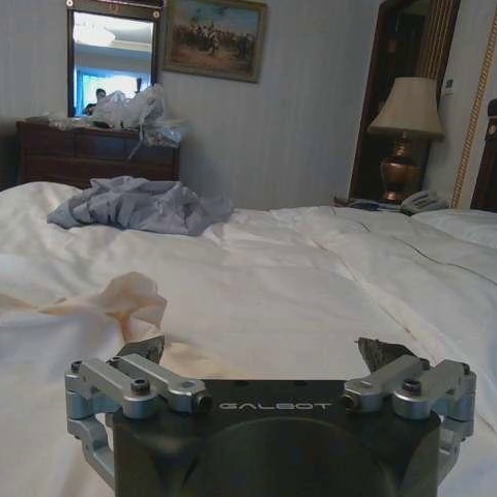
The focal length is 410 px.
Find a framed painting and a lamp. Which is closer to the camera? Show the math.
Framed painting: pixel (215, 36), depth ≈ 333.7 cm
Lamp: pixel (408, 116), depth ≈ 226.2 cm
Comparison: 226.2 < 333.7
Closer: lamp
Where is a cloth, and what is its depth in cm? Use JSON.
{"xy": [123, 202], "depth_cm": 112.2}
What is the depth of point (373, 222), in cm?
137.7
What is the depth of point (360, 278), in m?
0.84
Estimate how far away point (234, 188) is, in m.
3.70
